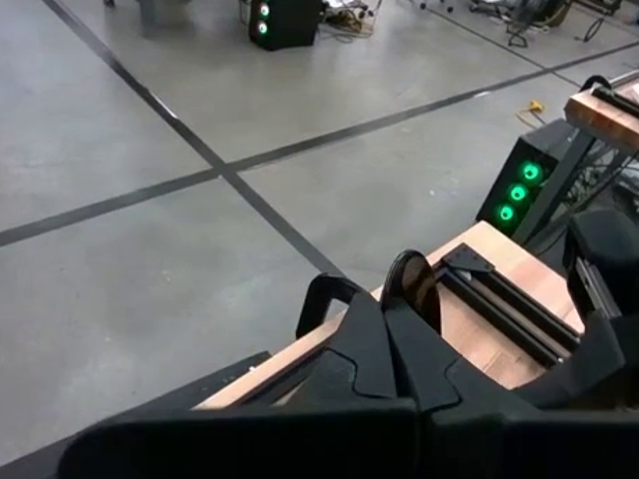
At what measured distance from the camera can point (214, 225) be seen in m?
1.897

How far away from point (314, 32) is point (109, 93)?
1701 millimetres

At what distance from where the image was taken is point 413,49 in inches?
158.40

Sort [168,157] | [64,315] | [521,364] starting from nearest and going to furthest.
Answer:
[521,364] < [64,315] < [168,157]

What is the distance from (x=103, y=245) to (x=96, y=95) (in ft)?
3.790

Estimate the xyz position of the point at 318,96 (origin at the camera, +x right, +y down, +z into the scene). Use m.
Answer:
(0.000, -0.932, 2.947)

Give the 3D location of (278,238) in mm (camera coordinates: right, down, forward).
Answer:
(-168, -5, 1906)

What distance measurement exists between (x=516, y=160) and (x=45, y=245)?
191.6 centimetres

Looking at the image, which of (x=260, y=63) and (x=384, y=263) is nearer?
(x=384, y=263)

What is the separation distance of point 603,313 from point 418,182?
229.9cm

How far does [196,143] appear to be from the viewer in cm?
232.0

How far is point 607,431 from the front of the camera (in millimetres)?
33

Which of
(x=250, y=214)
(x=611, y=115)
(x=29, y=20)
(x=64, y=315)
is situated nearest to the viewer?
(x=611, y=115)

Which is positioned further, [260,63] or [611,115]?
[260,63]

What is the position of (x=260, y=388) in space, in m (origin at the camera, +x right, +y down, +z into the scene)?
(-0.058, 0.149, 0.453)

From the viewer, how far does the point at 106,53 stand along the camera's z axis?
2.840m

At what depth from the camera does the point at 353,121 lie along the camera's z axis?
2782 millimetres

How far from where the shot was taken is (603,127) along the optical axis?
1307 millimetres

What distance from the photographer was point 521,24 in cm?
493.1

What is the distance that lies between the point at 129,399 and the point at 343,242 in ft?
3.354

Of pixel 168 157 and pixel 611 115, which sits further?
pixel 168 157

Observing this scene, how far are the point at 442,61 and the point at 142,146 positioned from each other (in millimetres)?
2828

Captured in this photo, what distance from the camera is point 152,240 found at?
177.7cm
